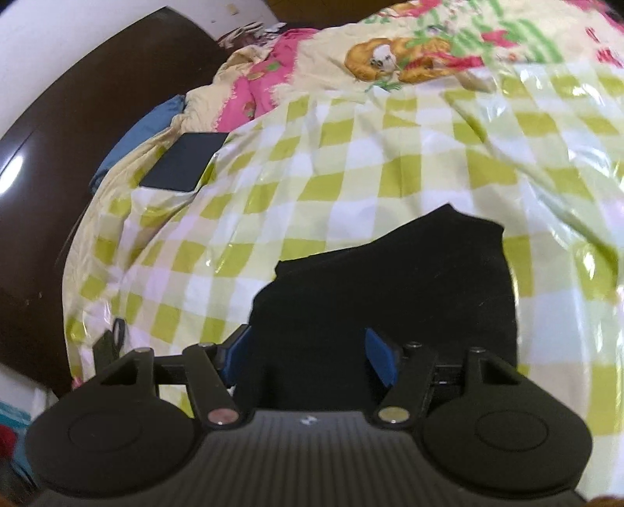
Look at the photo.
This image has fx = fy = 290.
How much farther than the surface at (252,228) is the blue pillow near (137,137) from the camera? roughly 0.244 m
how far is it the surface at (252,228) to the dark headboard near (90,128) roughly 0.799 m
Check if the surface at (168,52) is closer to camera than the dark headboard near (90,128). no
Compute the norm of the vector from the blue pillow near (137,137) to the surface at (168,52). roughly 0.603 m
Looking at this photo, what's the depth of the surface at (262,152)? roughly 0.513 m
